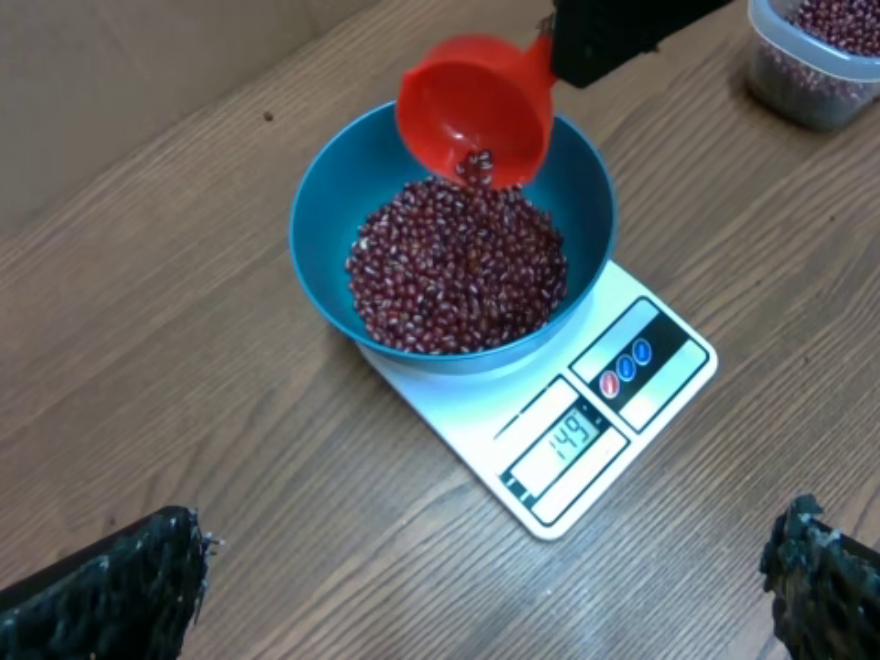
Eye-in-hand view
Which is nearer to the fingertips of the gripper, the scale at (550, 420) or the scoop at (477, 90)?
the scoop
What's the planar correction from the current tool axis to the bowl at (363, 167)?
left by 7.6 cm and up by 0.6 cm
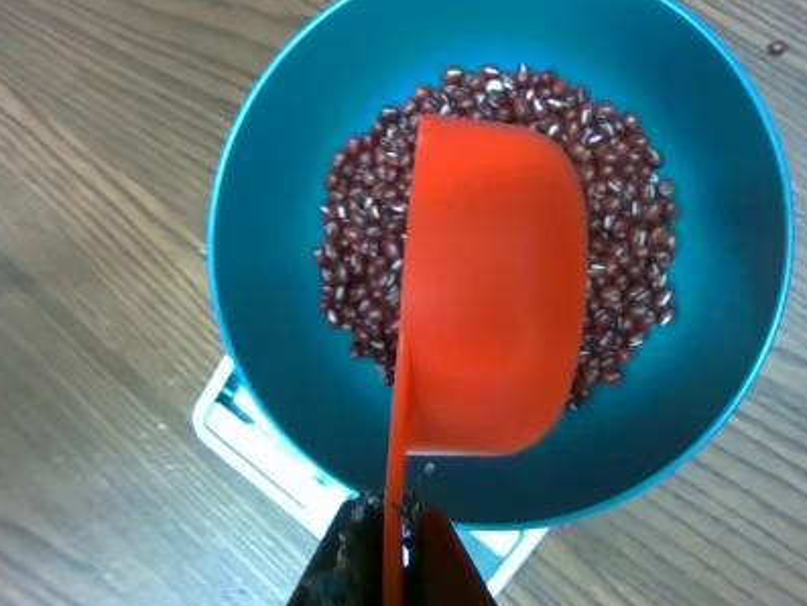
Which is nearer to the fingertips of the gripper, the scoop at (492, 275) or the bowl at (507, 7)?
the scoop
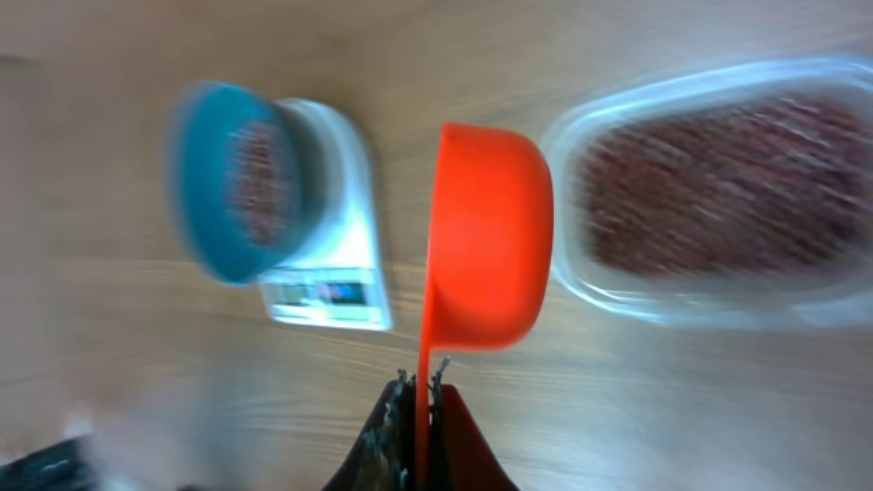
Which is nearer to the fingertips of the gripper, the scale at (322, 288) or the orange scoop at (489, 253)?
the orange scoop
